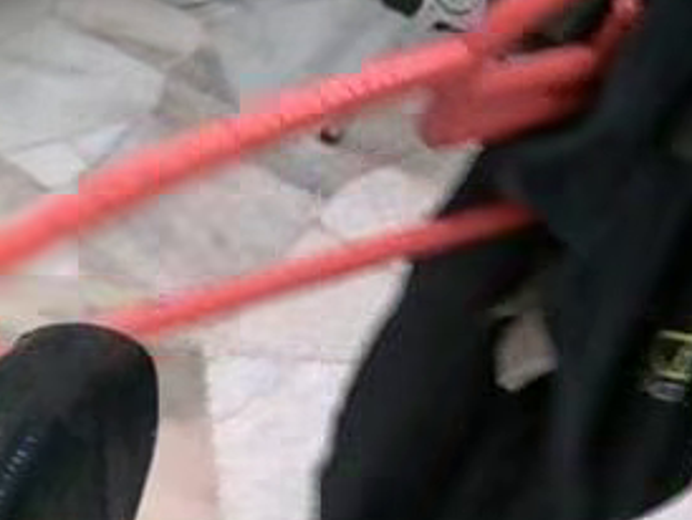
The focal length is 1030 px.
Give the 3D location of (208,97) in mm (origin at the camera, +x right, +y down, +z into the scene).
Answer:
(-192, -229, 1469)

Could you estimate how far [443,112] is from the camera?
0.915ft

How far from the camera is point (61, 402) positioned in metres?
0.08

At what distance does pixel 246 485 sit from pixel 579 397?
73.5cm

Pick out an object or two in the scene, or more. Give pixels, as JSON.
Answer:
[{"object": "hanger", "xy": [276, 117]}]

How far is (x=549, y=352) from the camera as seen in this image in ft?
1.11

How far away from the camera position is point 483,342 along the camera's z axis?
0.35 metres

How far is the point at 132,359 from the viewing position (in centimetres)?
9.7

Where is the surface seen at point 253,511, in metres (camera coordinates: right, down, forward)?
(-0.091, 0.251, 1.013)

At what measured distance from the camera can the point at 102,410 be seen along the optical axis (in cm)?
8.7

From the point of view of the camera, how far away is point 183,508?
3.339 ft

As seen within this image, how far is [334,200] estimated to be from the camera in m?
1.32
